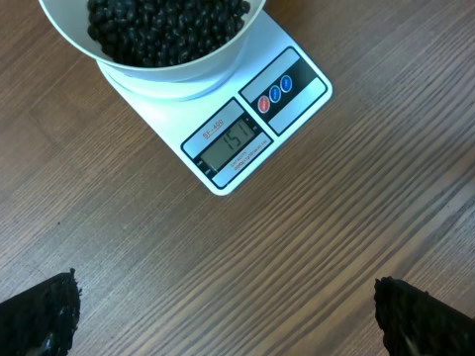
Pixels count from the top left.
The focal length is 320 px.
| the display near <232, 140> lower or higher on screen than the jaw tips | higher |
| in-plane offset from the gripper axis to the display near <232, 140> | left by 4 mm and down by 26 mm |
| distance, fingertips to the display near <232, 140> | 210 mm |
